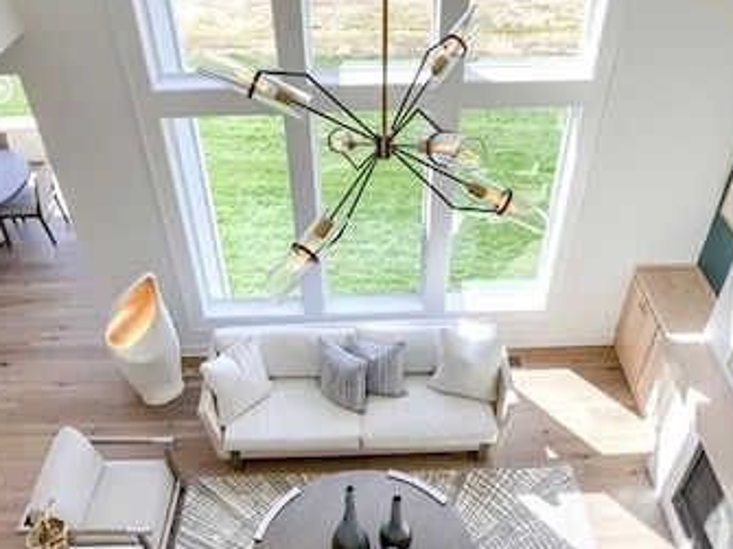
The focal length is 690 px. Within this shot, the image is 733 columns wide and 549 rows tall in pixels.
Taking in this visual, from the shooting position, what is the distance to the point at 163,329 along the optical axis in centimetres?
499

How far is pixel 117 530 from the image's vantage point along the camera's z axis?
3911mm

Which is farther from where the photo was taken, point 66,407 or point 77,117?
point 66,407

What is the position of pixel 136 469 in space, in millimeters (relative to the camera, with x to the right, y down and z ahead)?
(-1462, 1247, 4359)

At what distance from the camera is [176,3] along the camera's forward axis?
435 centimetres

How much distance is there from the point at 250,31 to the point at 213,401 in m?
2.39

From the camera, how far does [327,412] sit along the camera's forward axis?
4.80 m

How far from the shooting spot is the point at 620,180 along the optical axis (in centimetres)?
478

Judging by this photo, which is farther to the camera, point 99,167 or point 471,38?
point 99,167

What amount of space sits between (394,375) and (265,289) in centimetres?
273

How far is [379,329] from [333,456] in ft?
3.18

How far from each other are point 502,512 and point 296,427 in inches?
59.0

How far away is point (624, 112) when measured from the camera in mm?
4470

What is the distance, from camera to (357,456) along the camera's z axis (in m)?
4.90

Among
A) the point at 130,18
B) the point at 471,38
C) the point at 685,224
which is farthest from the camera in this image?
the point at 685,224

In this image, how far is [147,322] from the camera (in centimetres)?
505

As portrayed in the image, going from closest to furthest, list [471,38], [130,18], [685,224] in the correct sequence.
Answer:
[471,38]
[130,18]
[685,224]

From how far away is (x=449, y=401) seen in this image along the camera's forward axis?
482 cm

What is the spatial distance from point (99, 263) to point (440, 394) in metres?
2.71

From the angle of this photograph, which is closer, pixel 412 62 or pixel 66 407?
pixel 412 62

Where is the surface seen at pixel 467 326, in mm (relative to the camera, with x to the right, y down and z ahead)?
(718, 383, 4919)

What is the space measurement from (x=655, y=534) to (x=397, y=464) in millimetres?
1751

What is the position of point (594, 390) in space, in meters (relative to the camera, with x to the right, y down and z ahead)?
(1.78, 0.91, 5.35)
